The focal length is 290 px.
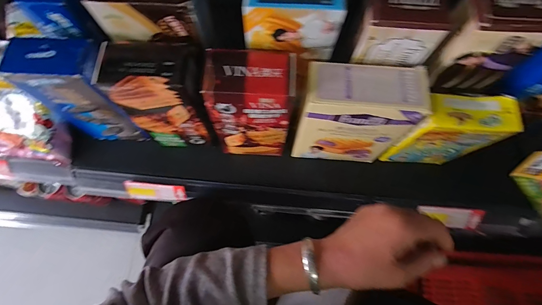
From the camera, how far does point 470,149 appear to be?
380mm

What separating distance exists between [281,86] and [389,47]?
119 mm

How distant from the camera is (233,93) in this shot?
0.281 meters

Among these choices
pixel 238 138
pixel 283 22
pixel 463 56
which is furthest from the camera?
pixel 238 138

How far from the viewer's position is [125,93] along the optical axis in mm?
295

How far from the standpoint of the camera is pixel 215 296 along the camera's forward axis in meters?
0.293

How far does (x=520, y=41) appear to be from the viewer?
0.919 feet

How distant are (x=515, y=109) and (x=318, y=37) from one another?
0.222m

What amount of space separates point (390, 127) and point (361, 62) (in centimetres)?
7.9

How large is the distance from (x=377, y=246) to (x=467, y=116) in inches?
6.62

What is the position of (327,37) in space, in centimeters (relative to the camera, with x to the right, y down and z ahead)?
(5.7, -11.7, 29.4)

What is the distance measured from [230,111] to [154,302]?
20.8 centimetres

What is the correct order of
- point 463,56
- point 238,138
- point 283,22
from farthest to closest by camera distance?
point 238,138, point 463,56, point 283,22

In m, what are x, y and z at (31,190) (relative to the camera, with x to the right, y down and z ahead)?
(-0.563, 0.088, 0.657)

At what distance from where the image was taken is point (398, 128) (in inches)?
13.12

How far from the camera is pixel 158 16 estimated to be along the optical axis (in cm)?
28.5

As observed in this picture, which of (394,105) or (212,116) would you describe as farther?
(212,116)

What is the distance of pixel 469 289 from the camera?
0.740 meters

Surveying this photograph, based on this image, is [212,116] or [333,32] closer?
[333,32]

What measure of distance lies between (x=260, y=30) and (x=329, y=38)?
7.1 cm

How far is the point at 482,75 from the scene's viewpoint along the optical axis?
1.098 ft

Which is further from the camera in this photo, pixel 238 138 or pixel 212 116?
pixel 238 138

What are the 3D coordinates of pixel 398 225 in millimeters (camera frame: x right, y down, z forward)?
(125, 71, 294)
